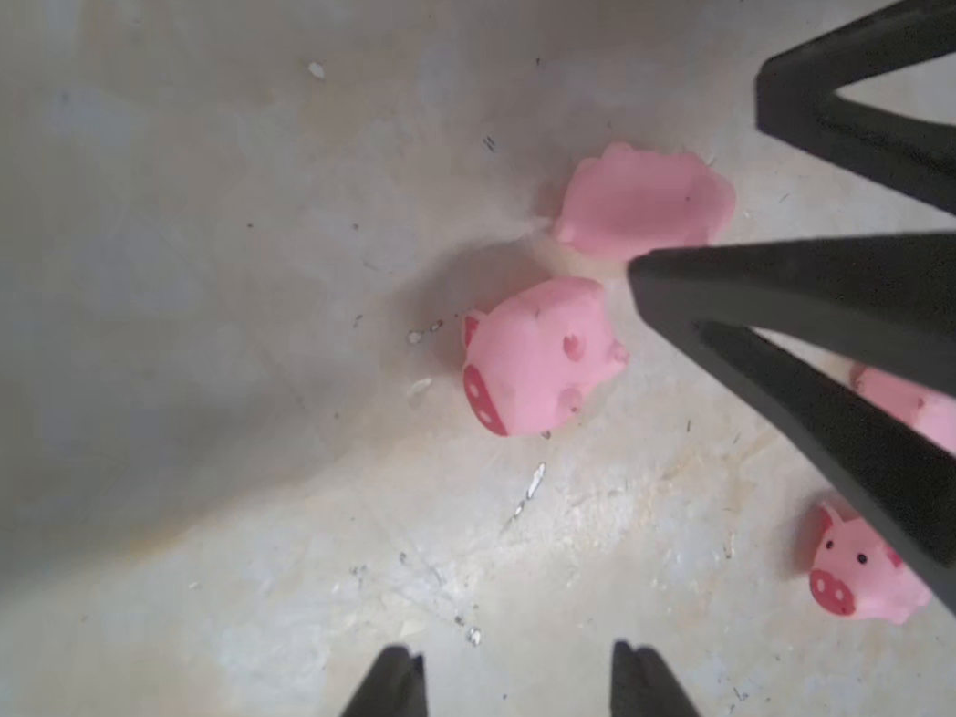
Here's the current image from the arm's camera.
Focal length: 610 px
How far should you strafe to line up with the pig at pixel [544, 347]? 0.011 m to the right.
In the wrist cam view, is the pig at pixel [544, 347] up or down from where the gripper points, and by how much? 0.018 m up.
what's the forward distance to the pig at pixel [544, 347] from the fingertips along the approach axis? 0.058 m.
